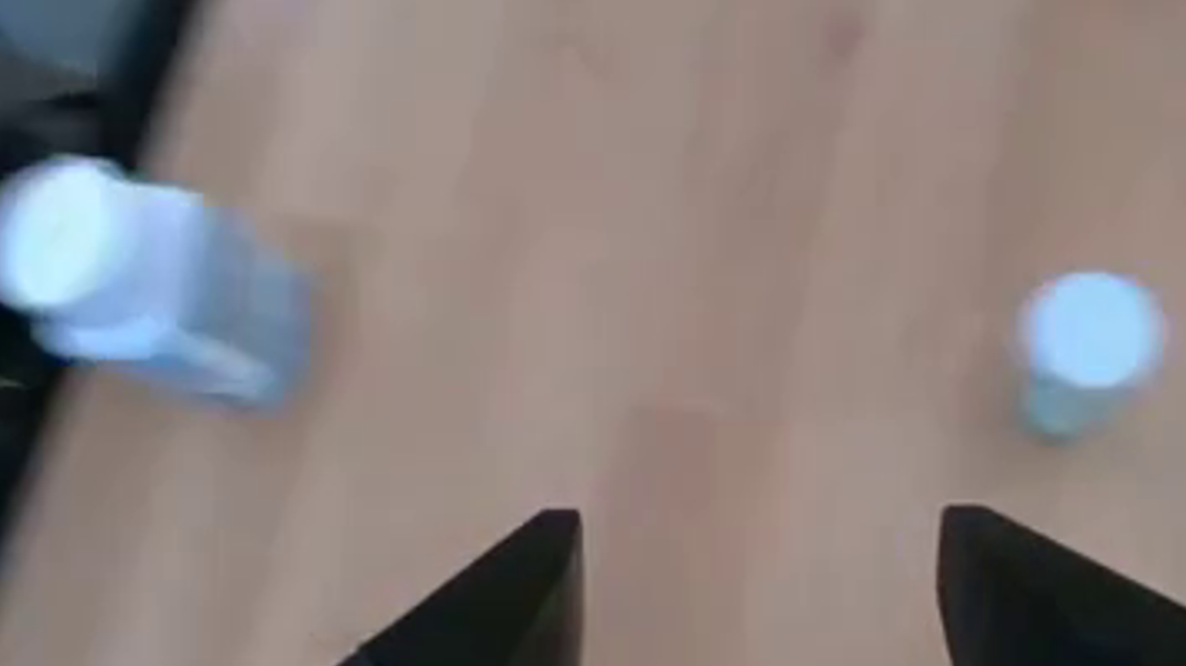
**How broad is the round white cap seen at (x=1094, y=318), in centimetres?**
2.9 cm

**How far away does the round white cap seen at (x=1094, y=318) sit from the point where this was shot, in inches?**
9.0 in

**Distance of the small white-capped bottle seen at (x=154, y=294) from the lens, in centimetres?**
27.6 cm

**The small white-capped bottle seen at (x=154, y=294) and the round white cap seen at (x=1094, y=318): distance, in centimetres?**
22.8 cm

